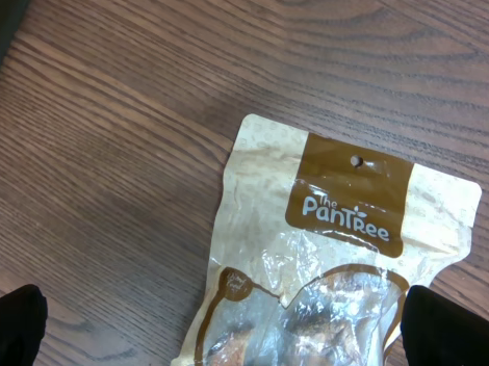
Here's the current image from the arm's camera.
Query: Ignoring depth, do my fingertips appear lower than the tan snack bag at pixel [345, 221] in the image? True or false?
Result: true
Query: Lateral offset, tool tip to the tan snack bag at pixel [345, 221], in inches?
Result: right 3.0
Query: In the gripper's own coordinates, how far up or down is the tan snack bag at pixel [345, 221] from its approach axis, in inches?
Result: down 1.3
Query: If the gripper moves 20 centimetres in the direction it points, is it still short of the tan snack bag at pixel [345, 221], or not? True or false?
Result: false
